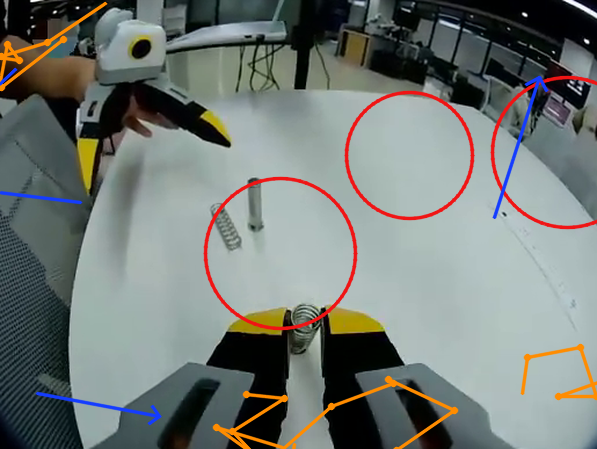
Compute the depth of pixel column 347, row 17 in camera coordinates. 396.5 centimetres
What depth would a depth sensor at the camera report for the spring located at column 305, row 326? 11.9 centimetres
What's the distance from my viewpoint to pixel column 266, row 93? 51.6 centimetres
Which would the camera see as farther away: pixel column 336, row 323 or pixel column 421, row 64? Pixel column 421, row 64
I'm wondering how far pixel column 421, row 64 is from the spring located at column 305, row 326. 546.0 centimetres
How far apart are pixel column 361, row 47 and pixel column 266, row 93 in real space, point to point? 485.7 centimetres
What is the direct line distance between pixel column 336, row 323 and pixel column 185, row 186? 25.1 centimetres
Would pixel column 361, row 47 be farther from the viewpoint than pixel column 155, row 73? Yes
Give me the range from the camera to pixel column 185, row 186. 27.3 centimetres
